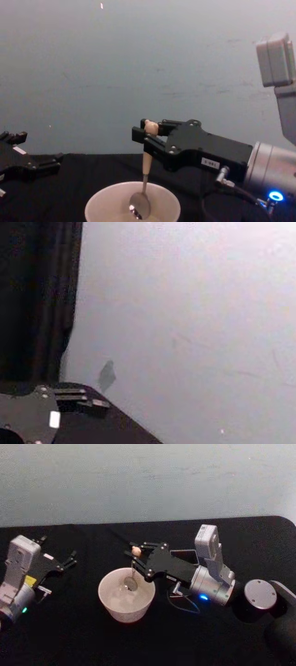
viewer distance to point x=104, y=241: 86.2 cm
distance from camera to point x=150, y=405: 69.0 cm
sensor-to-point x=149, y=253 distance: 72.2 cm
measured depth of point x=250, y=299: 53.0 cm
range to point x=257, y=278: 52.4 cm
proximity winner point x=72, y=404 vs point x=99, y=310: point x=72, y=404
